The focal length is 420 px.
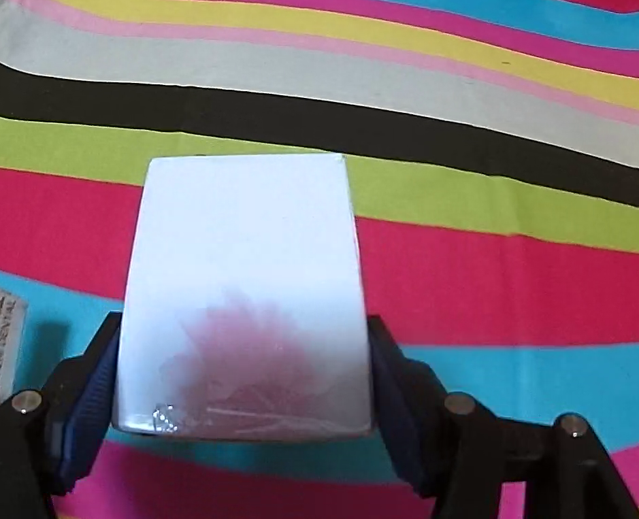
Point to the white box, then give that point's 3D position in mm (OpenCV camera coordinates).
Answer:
[244,302], at (-18, 11, 103)

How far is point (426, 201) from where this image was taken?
9.06 inches

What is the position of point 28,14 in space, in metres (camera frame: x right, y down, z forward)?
(-0.229, -0.196, 0.234)

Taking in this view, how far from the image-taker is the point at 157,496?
0.467 ft

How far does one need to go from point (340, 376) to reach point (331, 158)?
6.4 centimetres

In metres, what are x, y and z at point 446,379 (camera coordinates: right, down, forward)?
(0.061, 0.056, 0.185)

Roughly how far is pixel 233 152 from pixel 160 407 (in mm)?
168

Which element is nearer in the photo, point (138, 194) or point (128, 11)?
point (138, 194)

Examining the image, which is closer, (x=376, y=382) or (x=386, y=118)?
(x=376, y=382)

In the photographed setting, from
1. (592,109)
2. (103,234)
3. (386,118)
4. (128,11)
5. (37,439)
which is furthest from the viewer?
(592,109)

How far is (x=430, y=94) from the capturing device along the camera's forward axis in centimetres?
27.7

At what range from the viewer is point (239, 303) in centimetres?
10.2

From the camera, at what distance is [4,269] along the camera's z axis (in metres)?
0.172

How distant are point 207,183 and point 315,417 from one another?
7.1 centimetres

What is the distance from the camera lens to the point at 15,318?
0.126m

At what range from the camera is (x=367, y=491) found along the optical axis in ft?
0.516

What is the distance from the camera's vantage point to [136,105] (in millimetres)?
236

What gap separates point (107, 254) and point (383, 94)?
20.3 cm
